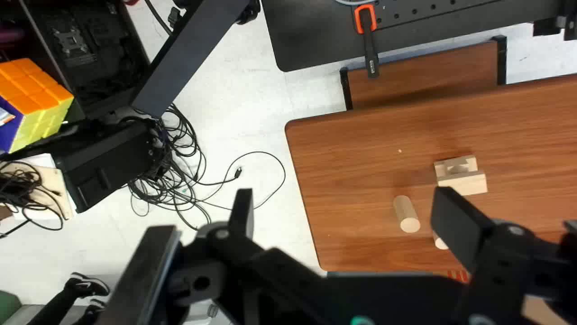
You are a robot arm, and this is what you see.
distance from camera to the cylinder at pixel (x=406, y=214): 56 centimeters
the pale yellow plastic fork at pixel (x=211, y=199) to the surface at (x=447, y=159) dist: Not in frame
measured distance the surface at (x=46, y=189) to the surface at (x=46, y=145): 19 centimeters
